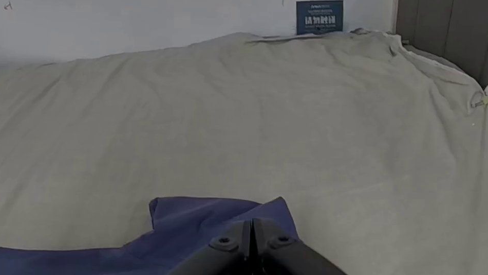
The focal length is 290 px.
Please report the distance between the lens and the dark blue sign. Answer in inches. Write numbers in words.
forty-one inches

